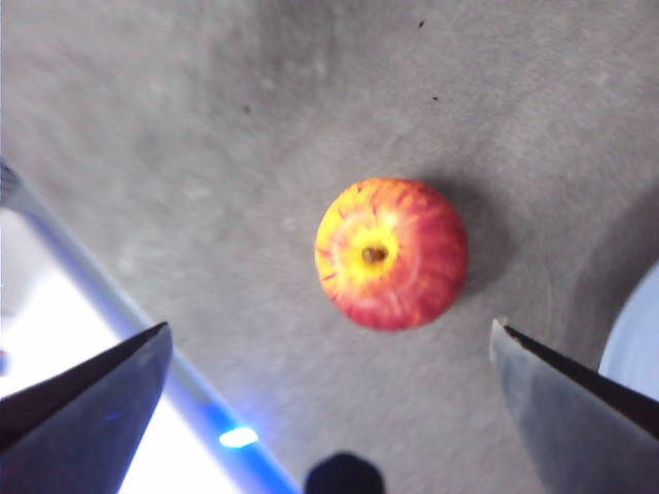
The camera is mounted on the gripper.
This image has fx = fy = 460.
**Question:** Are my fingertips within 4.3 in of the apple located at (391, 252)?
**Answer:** yes

